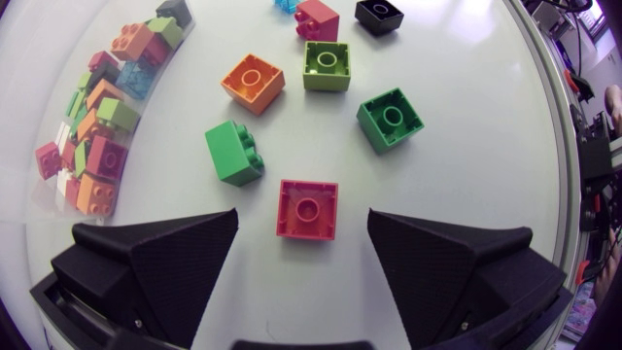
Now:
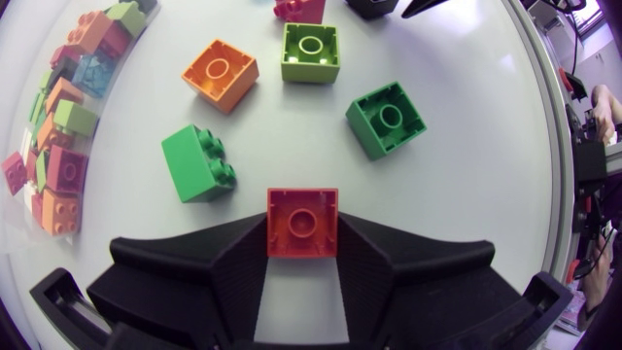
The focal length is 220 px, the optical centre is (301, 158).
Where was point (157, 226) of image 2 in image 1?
[192, 207]
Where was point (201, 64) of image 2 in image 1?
[237, 74]
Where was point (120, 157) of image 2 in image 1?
[160, 149]
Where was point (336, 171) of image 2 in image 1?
[348, 163]
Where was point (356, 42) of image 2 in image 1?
[365, 55]
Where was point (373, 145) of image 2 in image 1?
[379, 141]
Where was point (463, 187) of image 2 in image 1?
[463, 181]
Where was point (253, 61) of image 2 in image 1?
[280, 72]
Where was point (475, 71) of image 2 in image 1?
[477, 77]
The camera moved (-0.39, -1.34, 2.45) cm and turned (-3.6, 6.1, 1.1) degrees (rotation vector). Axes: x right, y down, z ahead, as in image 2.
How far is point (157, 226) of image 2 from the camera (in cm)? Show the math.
Same point in image 1: (192, 207)
Lens distortion: too large to triangulate
Depth ≈ 11.1 cm
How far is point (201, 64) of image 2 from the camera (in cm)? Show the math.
Same point in image 1: (237, 74)
Lens distortion: too large to triangulate
Depth ≈ 11.1 cm
